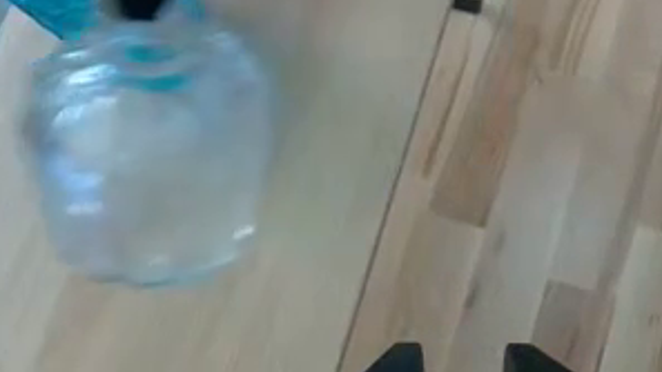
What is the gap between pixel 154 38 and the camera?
0.609 feet

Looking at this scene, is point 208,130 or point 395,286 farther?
point 395,286

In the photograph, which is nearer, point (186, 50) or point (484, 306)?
point (186, 50)

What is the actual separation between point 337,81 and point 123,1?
0.15 m

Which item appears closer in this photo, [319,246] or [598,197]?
[319,246]

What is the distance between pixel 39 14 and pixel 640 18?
37.4cm

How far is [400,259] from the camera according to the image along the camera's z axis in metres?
0.44

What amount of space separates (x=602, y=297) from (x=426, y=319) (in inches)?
4.25

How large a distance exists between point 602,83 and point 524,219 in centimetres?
10.8

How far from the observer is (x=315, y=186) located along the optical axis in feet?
1.02

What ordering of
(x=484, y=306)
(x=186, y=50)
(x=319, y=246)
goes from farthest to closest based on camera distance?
(x=484, y=306)
(x=319, y=246)
(x=186, y=50)

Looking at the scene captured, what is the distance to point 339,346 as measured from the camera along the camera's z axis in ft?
0.94

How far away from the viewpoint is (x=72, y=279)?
31.0cm

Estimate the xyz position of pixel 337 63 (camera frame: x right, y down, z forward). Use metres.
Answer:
(0.004, -0.054, 0.327)

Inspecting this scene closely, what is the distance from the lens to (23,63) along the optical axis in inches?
13.68

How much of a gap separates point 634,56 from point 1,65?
1.216 feet

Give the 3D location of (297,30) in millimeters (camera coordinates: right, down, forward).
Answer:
(-14, -69, 335)

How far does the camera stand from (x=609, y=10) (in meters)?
0.48

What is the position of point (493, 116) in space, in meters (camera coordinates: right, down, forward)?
(0.107, -0.044, 0.467)

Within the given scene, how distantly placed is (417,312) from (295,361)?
0.16 m

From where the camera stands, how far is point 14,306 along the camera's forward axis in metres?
0.31

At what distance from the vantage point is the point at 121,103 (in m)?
0.19

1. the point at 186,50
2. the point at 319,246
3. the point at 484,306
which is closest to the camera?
the point at 186,50
